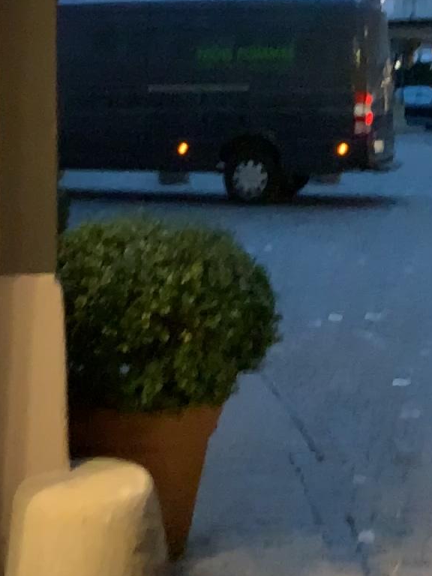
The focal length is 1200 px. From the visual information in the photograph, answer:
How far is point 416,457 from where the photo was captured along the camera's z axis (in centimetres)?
465

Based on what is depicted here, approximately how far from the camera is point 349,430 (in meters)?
4.98

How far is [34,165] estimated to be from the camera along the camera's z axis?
3079mm

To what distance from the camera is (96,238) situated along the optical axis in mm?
3506

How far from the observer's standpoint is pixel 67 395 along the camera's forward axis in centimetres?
349

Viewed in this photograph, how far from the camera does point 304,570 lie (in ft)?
11.9

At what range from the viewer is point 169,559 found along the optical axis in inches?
126

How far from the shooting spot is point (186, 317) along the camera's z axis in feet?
11.2
